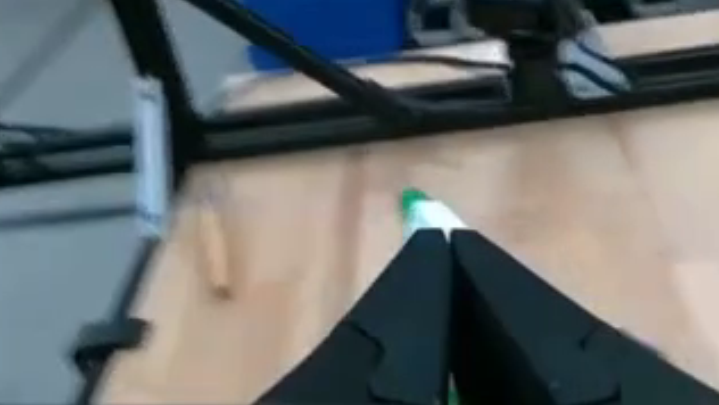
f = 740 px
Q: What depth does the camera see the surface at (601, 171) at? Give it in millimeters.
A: approximately 642 mm
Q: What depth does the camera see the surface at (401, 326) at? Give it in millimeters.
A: approximately 74 mm
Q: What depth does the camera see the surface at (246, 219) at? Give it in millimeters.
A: approximately 689 mm
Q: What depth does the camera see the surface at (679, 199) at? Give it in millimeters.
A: approximately 596 mm
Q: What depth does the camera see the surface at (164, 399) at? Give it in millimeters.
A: approximately 537 mm
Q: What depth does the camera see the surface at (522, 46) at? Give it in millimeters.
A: approximately 691 mm
